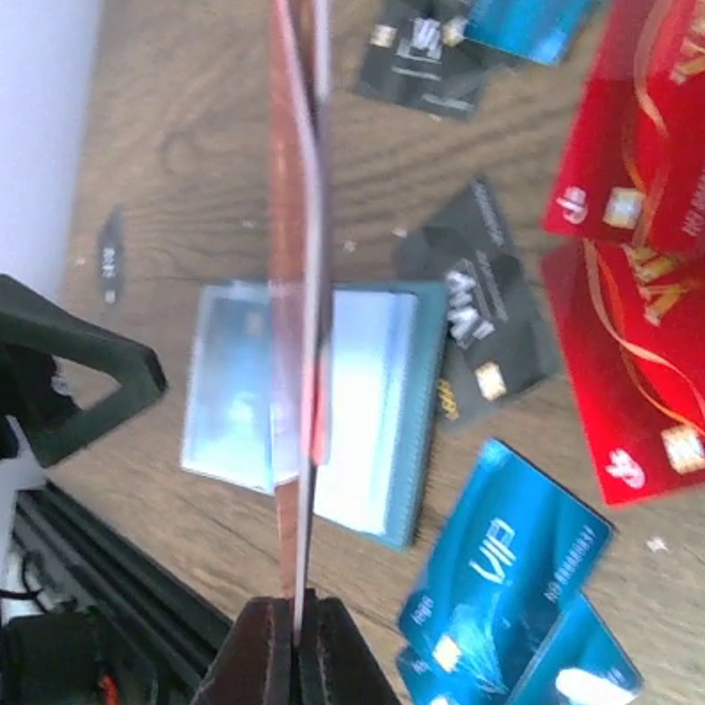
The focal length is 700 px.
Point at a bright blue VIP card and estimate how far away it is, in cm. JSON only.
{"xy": [521, 546], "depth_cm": 22.6}
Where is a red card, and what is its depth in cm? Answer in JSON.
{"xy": [682, 403], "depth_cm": 19.0}
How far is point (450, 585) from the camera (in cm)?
24.9
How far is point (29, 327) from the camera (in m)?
0.201
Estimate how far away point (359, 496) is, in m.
0.281
